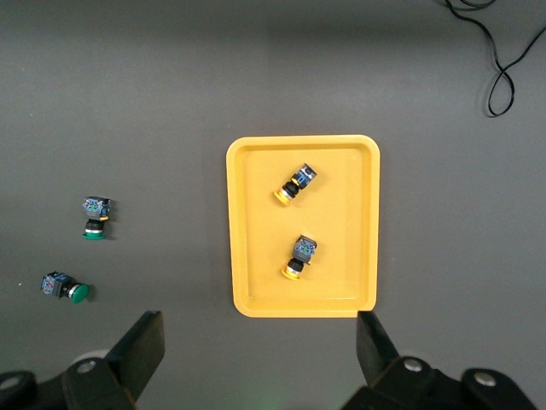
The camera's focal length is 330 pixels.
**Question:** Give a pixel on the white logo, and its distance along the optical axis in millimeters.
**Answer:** not in this picture

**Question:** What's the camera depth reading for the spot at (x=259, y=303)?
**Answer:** roughly 636 mm

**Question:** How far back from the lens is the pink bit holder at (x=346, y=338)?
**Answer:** not in this picture

